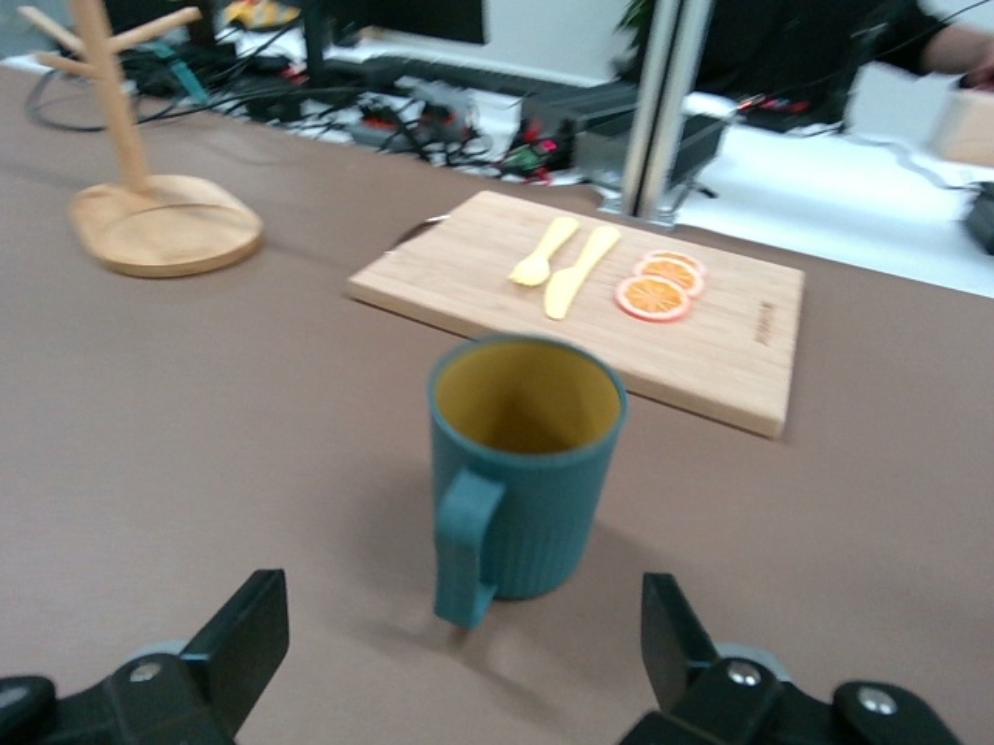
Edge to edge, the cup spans 7 centimeters.
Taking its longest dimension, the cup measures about 12 centimeters.
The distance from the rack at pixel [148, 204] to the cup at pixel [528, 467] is 53 centimeters.
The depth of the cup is 22 centimeters.
